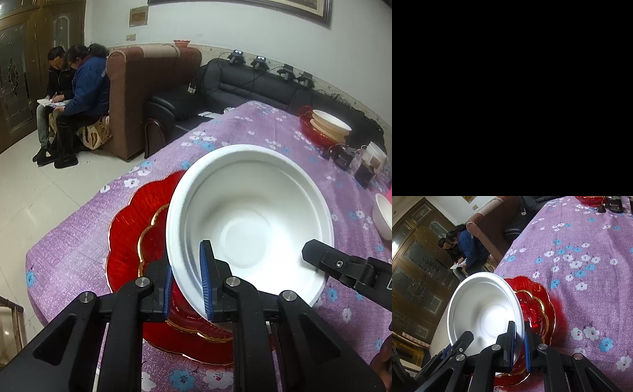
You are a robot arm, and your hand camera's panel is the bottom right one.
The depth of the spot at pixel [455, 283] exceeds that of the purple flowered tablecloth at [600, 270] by 106.1 inches.
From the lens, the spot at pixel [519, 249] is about 14.0 inches away.
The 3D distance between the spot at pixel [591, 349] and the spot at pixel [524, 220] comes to 56.4 inches.
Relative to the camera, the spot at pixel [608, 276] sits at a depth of 6.1 inches.
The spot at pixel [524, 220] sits 46.8 inches from the camera.
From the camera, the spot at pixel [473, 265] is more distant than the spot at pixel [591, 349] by 59.7 inches.
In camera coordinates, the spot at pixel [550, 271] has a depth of 9.5 inches.
